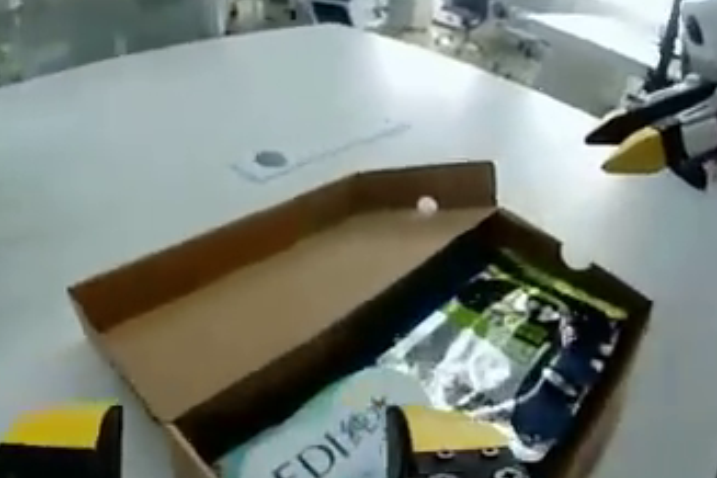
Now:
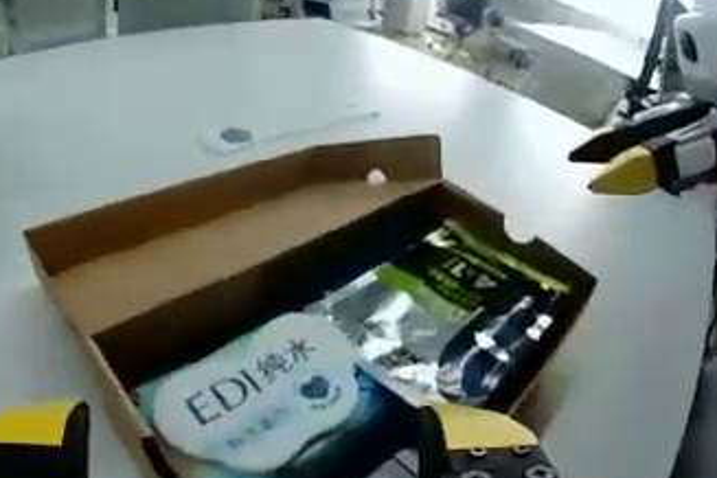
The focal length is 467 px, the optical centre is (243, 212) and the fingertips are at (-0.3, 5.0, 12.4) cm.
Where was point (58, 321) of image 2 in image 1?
[113, 379]
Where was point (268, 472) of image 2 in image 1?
out of view
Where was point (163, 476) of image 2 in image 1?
out of view
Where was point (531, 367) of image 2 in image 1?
[596, 400]
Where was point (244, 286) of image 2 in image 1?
[314, 338]
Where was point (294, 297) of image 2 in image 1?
[368, 347]
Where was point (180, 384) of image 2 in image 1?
[265, 454]
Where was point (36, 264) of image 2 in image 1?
[83, 320]
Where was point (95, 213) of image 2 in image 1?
[141, 264]
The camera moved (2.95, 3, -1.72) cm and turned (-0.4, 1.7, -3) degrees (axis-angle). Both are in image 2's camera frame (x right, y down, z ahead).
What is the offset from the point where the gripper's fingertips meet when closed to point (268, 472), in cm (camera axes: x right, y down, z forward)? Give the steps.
Match in image 1: out of view, so can't triangulate
Estimated depth ≈ 18.8 cm
Right of the camera ≈ 1.1 cm
Down from the camera ≈ 11.8 cm
From the fingertips = (right, down, depth) − fingertips = (1.1, 11.8, 18.8) − (-0.3, 5.0, 12.4) = (1.4, 6.8, 6.4) cm
Between the fingers? no
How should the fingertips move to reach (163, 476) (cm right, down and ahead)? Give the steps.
Match in image 1: out of view, so can't triangulate
Estimated depth ≈ 16.8 cm
Right of the camera ≈ -3.3 cm
Down from the camera ≈ 10.9 cm
From the fingertips = (right, down, depth) − fingertips = (-3.3, 10.9, 16.8) − (-0.3, 5.0, 12.4) = (-3.0, 5.9, 4.4) cm
Between the fingers? no
